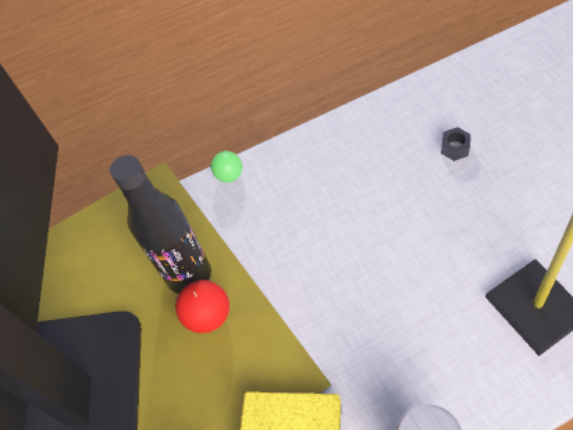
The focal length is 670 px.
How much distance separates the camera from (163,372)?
80.6cm

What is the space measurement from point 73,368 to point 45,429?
0.086 m

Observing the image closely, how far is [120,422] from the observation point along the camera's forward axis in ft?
2.528

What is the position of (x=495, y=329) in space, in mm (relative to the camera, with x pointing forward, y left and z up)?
(774, -251, -137)

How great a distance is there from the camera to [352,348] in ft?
2.585

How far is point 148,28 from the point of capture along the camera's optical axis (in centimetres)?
223.1

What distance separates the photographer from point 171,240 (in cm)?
75.3

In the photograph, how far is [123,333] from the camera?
2.723 feet

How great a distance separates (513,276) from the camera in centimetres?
79.1

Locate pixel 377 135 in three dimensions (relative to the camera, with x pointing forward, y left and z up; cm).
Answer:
(95.2, -13.1, 11.3)

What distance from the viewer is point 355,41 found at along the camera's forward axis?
6.843 feet
